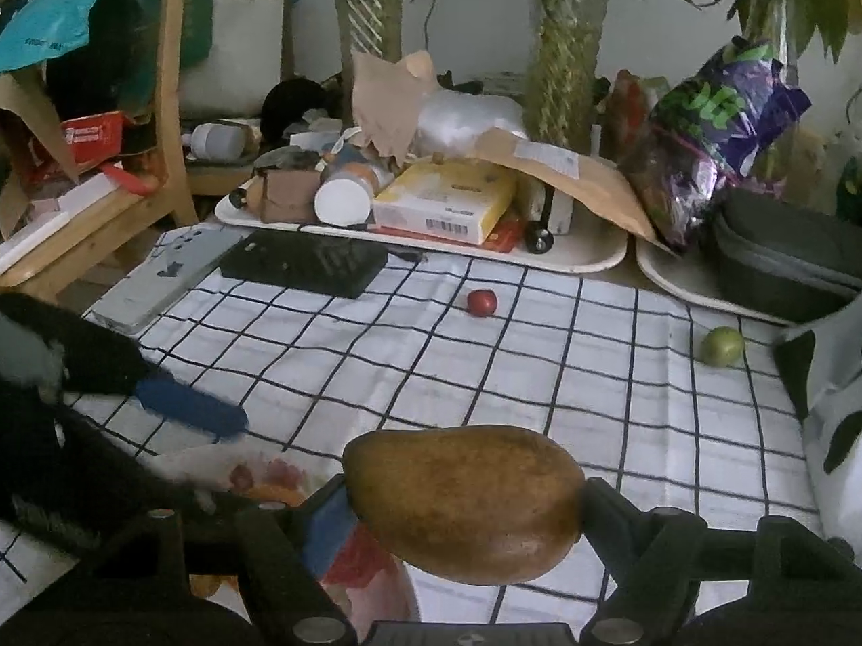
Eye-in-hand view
With +z pointing forward from the camera, does the green fruit @ (722, 348) have the lesser z coordinate compared with the brown pear-shaped fruit @ (470, 504)?
no

When the brown pear-shaped fruit @ (470, 504) is pulled away from the green fruit @ (722, 348), which side of the brown pear-shaped fruit @ (470, 504) goes last, left or right?
right

Ranking the objects by how close they appear to the image's bottom edge, closest first, does the green fruit @ (722, 348) rank above the brown pear-shaped fruit @ (470, 504)?
no

If this shot were printed on clear film and looked at from the back, would the brown pear-shaped fruit @ (470, 504) appear on the left or right of the green fruit @ (722, 348)?
right

